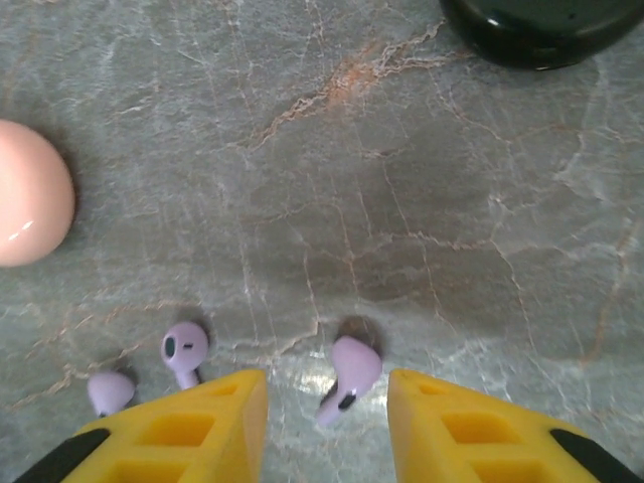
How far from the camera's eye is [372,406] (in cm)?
12.6

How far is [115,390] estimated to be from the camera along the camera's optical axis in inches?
5.43

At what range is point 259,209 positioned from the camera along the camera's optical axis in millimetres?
124

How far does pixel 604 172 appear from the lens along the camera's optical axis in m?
0.100

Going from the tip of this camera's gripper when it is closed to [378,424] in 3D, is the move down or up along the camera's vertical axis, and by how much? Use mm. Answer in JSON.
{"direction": "down", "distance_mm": 25}

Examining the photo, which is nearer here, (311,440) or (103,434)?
(103,434)

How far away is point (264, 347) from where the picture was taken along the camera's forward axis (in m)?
0.132

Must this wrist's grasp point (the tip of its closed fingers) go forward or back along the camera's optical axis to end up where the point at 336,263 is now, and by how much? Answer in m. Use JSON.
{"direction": "forward", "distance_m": 0.028}

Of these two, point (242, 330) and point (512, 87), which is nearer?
point (512, 87)

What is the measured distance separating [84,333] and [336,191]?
0.370 feet

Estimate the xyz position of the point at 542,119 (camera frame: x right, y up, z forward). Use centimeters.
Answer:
(5.6, 3.1, 10.1)

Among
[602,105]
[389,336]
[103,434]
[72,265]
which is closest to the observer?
[103,434]

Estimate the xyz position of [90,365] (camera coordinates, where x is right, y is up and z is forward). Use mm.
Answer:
(-92, -50, 151)

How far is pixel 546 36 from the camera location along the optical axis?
8.3 cm

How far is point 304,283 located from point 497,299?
0.188ft

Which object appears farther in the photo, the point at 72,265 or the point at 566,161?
the point at 72,265

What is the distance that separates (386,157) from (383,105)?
0.014 meters

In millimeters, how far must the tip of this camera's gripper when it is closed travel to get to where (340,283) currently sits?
36

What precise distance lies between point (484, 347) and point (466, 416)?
49 millimetres

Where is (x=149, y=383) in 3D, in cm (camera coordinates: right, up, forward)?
(-6.6, -5.4, 14.6)

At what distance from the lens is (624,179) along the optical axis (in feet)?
0.325

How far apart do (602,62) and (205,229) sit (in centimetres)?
12.0

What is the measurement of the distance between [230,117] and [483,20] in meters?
0.074

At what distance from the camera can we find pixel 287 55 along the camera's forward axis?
4.49 inches

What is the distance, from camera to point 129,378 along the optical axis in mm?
147

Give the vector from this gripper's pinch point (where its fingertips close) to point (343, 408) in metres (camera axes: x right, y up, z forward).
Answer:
(0.005, -0.014, 0.021)

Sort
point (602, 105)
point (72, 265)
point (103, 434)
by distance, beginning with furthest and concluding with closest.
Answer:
point (72, 265) > point (602, 105) > point (103, 434)
